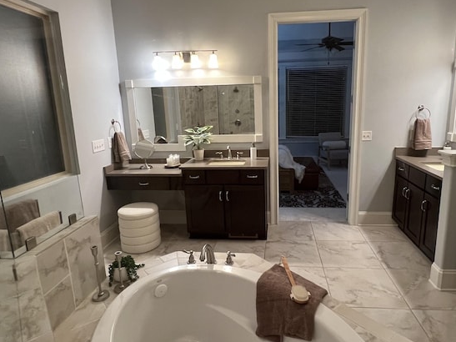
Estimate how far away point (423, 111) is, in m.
3.301
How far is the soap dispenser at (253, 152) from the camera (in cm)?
340.4
